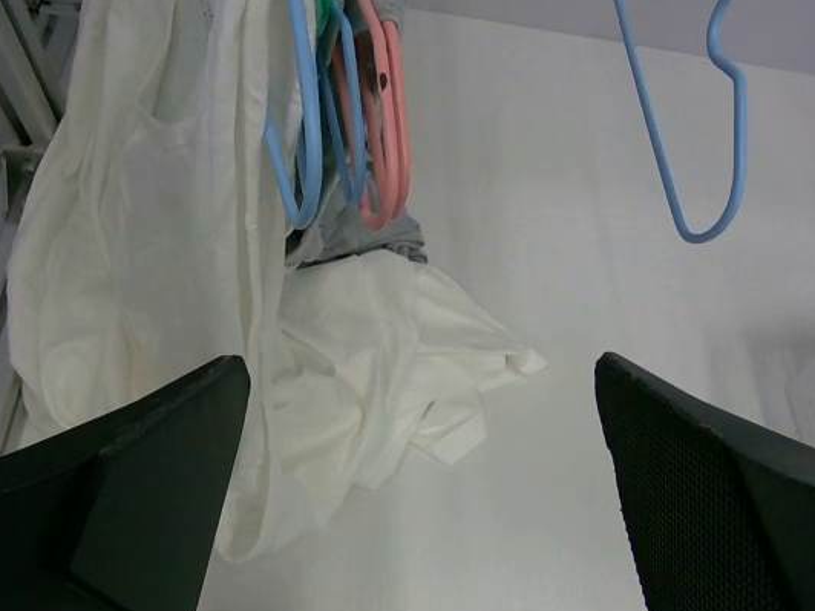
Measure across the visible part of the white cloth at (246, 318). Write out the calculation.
True span ≈ 36.1 cm
Endpoints: (82, 14), (343, 496)
Span in the image = sqrt((343 - 82)^2 + (496 - 14)^2) = 548 px
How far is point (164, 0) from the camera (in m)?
0.34
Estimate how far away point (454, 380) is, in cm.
47.2
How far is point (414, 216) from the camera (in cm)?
56.1
